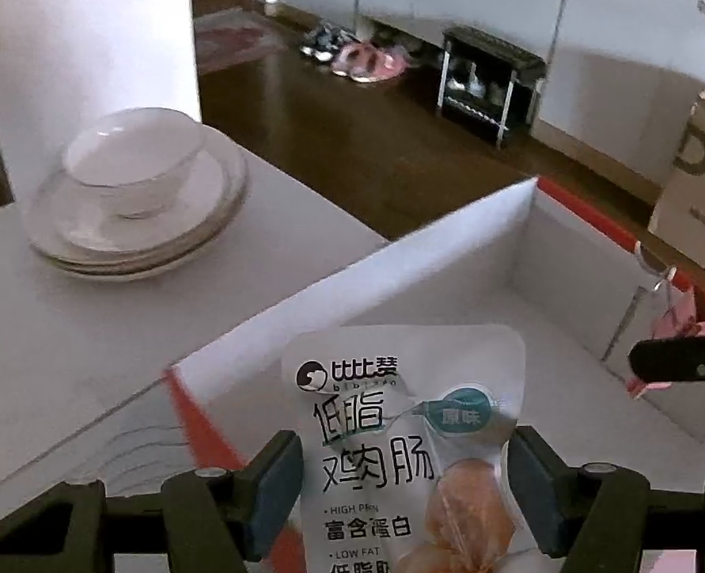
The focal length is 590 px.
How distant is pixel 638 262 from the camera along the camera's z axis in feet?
1.13

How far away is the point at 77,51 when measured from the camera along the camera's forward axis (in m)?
1.06

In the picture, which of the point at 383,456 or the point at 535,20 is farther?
the point at 535,20

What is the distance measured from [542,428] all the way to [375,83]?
7.314 ft

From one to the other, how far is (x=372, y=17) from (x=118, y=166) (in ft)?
7.58

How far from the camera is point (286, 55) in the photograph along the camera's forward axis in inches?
101.30

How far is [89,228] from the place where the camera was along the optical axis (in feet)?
1.48

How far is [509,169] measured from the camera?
196.5cm

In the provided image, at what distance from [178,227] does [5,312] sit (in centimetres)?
16.6

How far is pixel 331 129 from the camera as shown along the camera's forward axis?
2114 millimetres

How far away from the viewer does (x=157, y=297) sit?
1.471 feet

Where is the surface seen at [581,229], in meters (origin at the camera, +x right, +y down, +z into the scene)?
(0.153, -0.039, 0.375)

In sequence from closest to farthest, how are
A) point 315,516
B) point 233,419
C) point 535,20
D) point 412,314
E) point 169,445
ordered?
point 315,516 < point 233,419 < point 169,445 < point 412,314 < point 535,20

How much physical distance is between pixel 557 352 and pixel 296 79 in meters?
2.23

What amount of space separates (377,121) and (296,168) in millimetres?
424

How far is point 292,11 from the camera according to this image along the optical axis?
2838 mm

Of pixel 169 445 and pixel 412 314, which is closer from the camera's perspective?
pixel 169 445

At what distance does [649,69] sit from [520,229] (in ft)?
5.13

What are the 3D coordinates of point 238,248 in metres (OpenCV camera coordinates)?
(-0.096, -0.032, 0.492)

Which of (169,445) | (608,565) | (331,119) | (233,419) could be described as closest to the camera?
(608,565)

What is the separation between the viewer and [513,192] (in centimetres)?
38.3

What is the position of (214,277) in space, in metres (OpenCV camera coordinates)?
(-0.111, -0.008, 0.466)

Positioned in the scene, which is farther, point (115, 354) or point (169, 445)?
point (115, 354)
